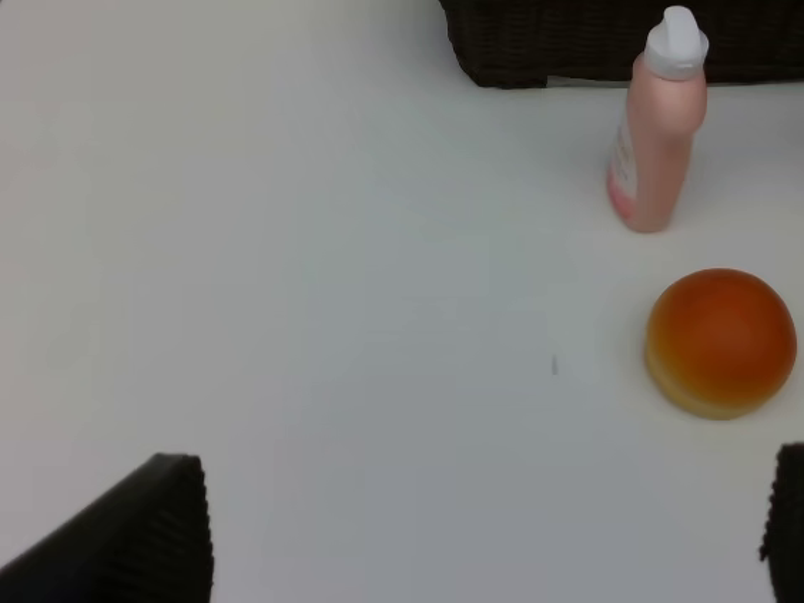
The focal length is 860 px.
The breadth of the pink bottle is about 3.7 cm.
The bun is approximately 6.7 cm in width.
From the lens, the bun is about 38.5 cm away.
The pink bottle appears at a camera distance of 42.0 cm.
